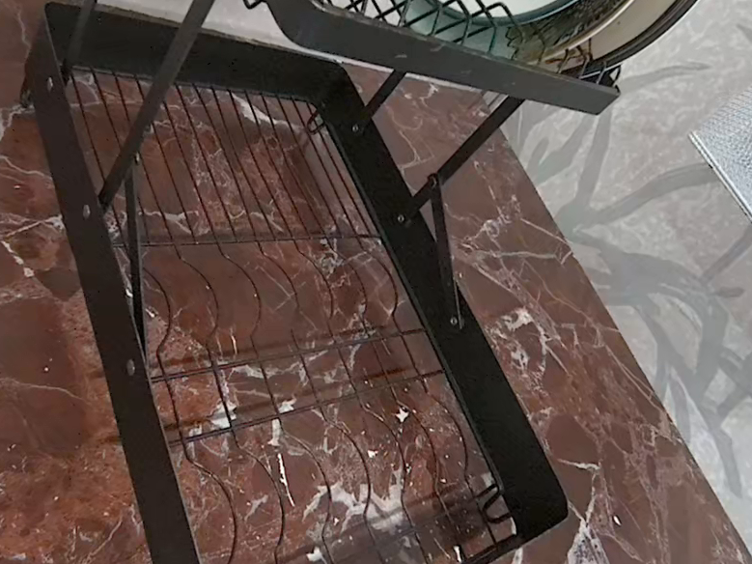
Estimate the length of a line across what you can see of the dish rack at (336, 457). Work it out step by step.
Physical size ≈ 34.3 cm
Opposite edges: (66, 226), (615, 96)
Apparent size = √((615 - 66)² + (226 - 96)²) = 564 px
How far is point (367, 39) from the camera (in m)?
0.258
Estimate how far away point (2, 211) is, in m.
0.415
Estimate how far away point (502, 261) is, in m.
0.720
